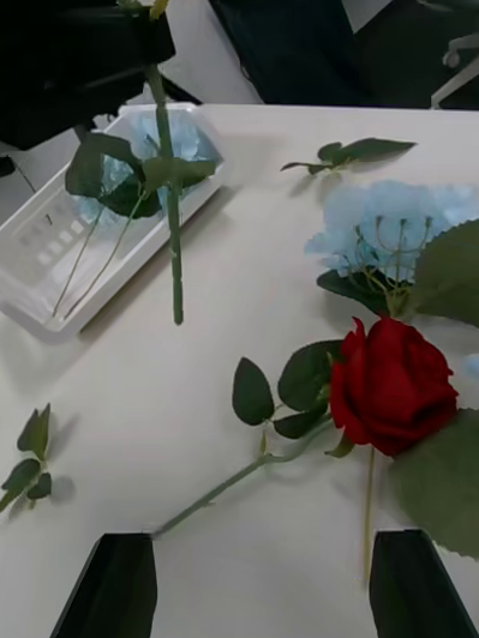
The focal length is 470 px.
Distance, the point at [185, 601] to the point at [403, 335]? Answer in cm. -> 24 centimeters
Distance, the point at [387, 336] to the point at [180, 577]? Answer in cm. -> 23 centimeters
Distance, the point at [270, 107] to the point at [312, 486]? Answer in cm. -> 66 centimeters
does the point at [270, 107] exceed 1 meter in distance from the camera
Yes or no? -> no
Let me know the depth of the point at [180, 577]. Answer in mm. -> 347 millimeters
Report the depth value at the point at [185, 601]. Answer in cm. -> 33 centimeters
